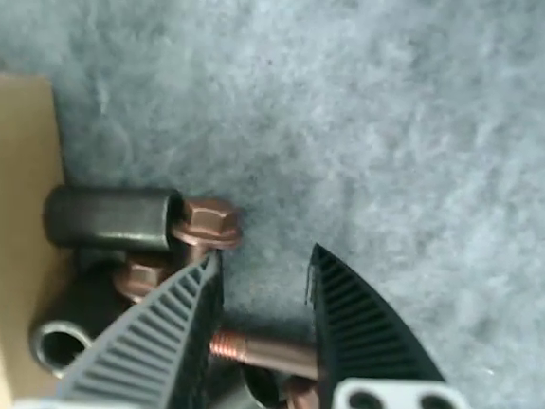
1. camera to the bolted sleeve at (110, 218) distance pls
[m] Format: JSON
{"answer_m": 0.110}
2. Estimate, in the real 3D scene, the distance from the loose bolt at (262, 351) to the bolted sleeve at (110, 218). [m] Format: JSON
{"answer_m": 0.055}
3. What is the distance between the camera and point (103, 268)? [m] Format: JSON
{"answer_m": 0.123}
